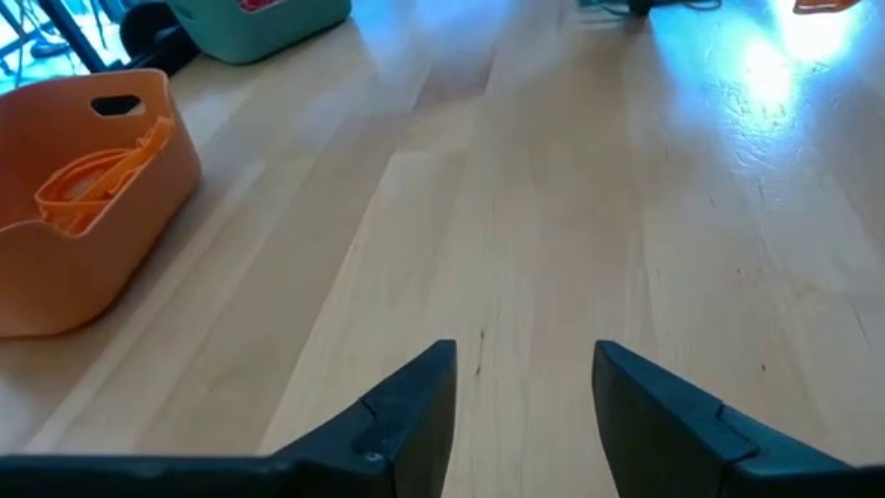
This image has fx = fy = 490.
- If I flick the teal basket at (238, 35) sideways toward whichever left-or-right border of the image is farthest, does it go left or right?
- right
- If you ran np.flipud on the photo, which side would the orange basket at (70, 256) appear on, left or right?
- left
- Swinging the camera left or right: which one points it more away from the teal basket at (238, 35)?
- right
